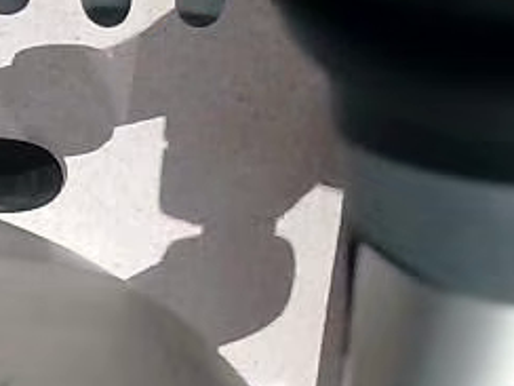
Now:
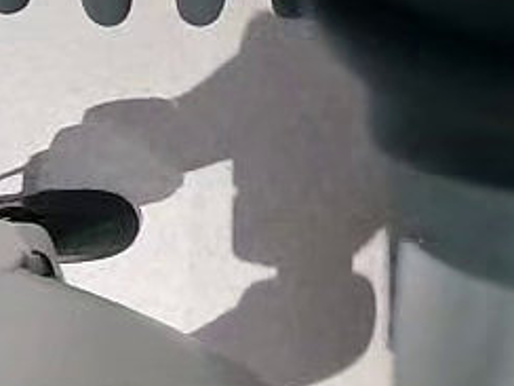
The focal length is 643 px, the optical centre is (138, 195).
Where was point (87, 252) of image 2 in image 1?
[9, 201]
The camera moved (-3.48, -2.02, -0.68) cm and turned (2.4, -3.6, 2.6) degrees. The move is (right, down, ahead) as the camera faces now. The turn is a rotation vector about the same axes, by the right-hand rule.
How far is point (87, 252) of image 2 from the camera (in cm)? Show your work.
Same point in image 1: (9, 201)
Lens distortion: small
Without the rotation = (9, 201) rotated by (-2.4, 3.6, -2.6) degrees = (51, 233)
Shift in x = 51 - 87 = -36 px
Pixels from centre = 51 - 138 = -87 px
Depth = (focal length * move right - pixels from centre * move ahead) / shift = (643 * (-3.48) - (-87) * (-0.68)) / (-36) = (-2237.64 - 59.16) / (-36) = -2296.8 / (-36) = 63.8 cm
